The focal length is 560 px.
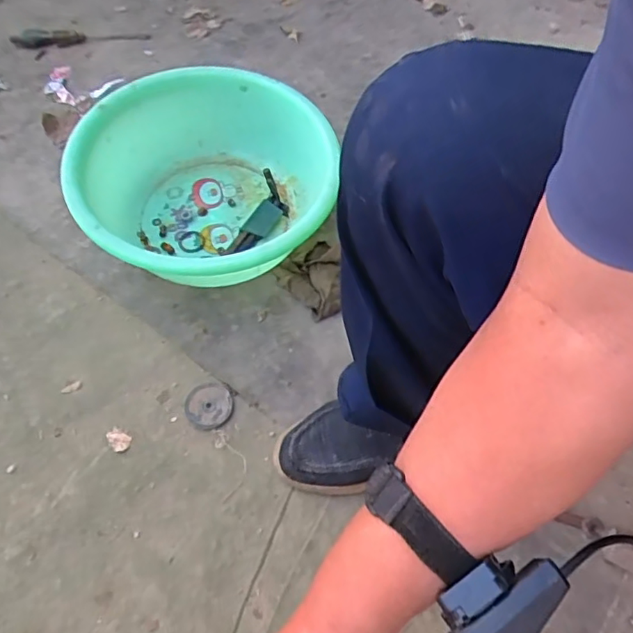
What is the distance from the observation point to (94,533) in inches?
24.16

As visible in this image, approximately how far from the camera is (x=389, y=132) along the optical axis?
279mm

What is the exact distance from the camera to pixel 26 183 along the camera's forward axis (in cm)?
84.6

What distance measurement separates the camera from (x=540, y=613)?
272 millimetres

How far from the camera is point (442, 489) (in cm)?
27.8

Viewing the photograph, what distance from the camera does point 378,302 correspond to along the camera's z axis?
39.0 cm

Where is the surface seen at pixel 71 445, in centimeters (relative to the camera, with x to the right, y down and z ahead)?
(-29.2, 15.4, 66.4)

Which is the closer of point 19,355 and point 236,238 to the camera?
point 19,355

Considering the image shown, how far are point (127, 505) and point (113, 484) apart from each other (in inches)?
1.17

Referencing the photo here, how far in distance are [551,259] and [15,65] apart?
105.0 cm

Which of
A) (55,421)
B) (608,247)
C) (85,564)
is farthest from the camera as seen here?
(55,421)

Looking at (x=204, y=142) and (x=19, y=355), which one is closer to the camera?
(x=19, y=355)

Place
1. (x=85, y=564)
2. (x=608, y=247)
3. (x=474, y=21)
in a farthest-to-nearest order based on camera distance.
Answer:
(x=474, y=21)
(x=85, y=564)
(x=608, y=247)

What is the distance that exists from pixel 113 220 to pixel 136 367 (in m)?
0.215

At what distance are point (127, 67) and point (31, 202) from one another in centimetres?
33.0

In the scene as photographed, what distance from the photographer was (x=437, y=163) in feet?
0.872

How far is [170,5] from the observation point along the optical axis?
1069 mm

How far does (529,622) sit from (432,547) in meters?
0.057

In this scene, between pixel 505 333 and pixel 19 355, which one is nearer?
pixel 505 333

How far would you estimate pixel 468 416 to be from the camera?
0.905 feet

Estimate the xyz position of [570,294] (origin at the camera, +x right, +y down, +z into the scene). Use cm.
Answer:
(11.3, -1.0, 24.8)

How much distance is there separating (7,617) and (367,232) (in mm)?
547

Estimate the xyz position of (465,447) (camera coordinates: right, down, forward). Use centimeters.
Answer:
(7.4, 6.5, 27.5)
